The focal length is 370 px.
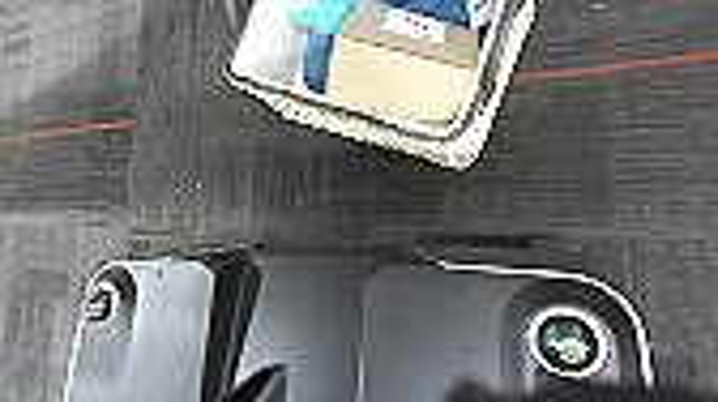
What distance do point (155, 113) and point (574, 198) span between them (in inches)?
34.45

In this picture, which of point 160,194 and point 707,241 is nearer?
point 707,241

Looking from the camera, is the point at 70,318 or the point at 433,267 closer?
the point at 433,267

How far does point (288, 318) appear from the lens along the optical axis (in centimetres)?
44.1

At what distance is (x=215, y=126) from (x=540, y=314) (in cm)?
71.8

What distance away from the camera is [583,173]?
53.9 centimetres

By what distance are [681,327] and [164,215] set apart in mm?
928

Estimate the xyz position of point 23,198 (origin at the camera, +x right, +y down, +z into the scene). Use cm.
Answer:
(-91.4, -1.5, 104.2)

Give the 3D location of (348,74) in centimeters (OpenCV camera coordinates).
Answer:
(0.0, -15.8, 45.6)

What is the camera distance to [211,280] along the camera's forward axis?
17.65 inches

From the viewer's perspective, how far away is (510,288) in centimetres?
32.3

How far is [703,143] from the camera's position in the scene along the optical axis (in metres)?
0.488

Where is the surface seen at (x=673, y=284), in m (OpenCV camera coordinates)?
(0.427, 0.106, 0.488)

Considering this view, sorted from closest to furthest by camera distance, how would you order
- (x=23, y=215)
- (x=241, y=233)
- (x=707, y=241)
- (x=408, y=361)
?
(x=408, y=361)
(x=707, y=241)
(x=241, y=233)
(x=23, y=215)

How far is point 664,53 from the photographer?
513mm

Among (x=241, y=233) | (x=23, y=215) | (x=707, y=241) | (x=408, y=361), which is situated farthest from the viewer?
(x=23, y=215)

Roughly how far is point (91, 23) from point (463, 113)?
41.95 inches

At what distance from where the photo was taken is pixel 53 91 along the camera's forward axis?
1034 millimetres

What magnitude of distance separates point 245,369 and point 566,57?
626 mm

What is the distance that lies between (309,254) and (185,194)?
47.9 cm

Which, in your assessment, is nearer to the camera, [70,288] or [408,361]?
[408,361]

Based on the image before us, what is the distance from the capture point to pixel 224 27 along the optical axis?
32.42 inches

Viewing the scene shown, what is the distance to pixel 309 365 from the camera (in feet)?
1.356
